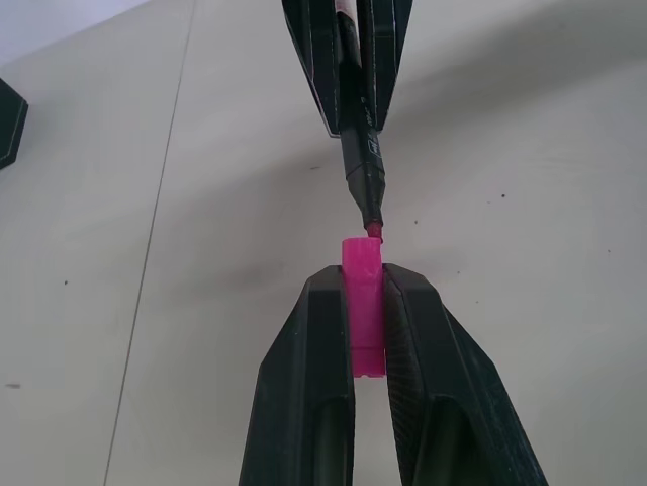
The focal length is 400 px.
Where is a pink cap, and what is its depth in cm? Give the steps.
Location: (360, 252)
Endpoints: (360, 237), (367, 374)
Size in the image = √((367 - 360)² + (374 - 237)²) = 137 px
Physical size ≈ 3.1 cm
Depth = focal length × physical size / size in the image = 400 × 3.1 / 137 = 9.1 cm
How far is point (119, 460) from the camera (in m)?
0.195
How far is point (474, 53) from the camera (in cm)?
25.1
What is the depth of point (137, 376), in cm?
21.7
